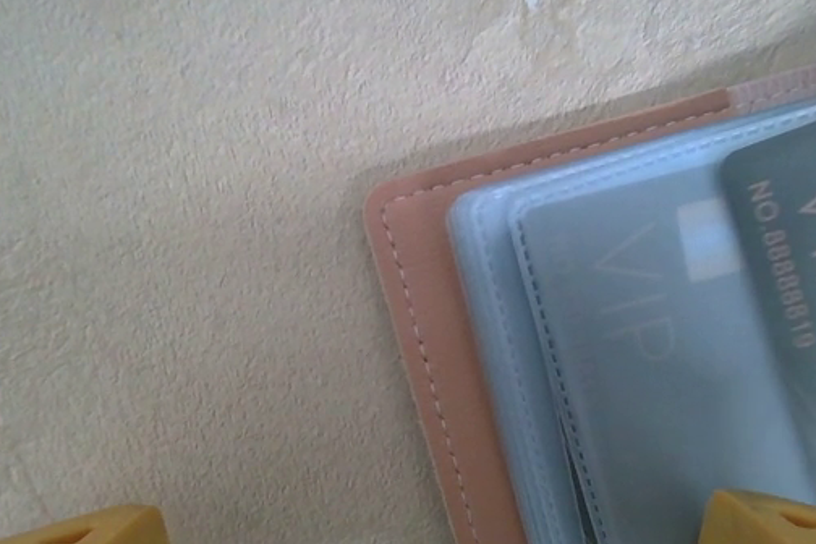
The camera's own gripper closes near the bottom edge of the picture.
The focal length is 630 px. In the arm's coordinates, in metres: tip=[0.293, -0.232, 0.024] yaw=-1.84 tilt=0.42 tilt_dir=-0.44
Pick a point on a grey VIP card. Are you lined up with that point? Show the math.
Grey VIP card: pixel (815, 193)
Going straight down, the gripper lands at: (423, 502)
Offset right in the image ≈ 0.055 m
Offset up in the image ≈ 0.048 m
Image right, in the arm's axes = (cos(yaw), sin(yaw)) = (cos(-1.84), sin(-1.84)) = (-0.266, -0.964)
Image up, in the arm's axes = (-sin(yaw), cos(yaw)) = (0.964, -0.266)
Move = offset right × image right + offset up × image up = 0.055 × (-0.266, -0.964) + 0.048 × (0.964, -0.266) = (0.032, -0.066) m
New position = tip + move = (0.293, -0.232) + (0.032, -0.066) = (0.325, -0.298) m
Length of the move = √(0.032² + (-0.066)²) = 0.073 m
Lined up (within 0.02 m)? 0.073 ≥ 0.02, so no
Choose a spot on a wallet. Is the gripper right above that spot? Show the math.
Wallet: pixel (646, 305)
Going straight down, the gripper lands at: (423, 502)
Offset right in the image ≈ 0.030 m
Offset up in the image ≈ 0.033 m
Image right, in the arm's axes = (cos(yaw), sin(yaw)) = (cos(-1.84), sin(-1.84)) = (-0.266, -0.964)
Image up, in the arm's axes = (-sin(yaw), cos(yaw)) = (0.964, -0.266)
Move = offset right × image right + offset up × image up = 0.030 × (-0.266, -0.964) + 0.033 × (0.964, -0.266) = (0.024, -0.038) m
New position = tip + move = (0.293, -0.232) + (0.024, -0.038) = (0.317, -0.270) m
Length of the move = √(0.024² + (-0.038)²) = 0.045 m
Lined up (within 0.02 m)? 0.045 ≥ 0.02, so no
